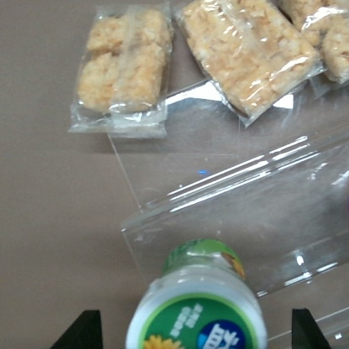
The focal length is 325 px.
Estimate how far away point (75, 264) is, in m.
0.290
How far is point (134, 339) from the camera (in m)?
0.121
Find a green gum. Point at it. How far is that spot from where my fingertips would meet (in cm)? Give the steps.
Where the fingertips would meet: at (199, 312), depth ~ 15.5 cm
Green gum: at (196, 346), depth ~ 12.0 cm
Forward = object depth - fingertip depth = 12.0 - 15.5 = -3.5 cm
Right of the fingertips ~ 0.1 cm
Down from the fingertips ~ 0.0 cm
Total distance = sqrt(forward**2 + right**2 + down**2) = sqrt((-3.5)**2 + 0.1**2 + 0.0**2) = 3.5 cm
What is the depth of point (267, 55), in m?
0.234
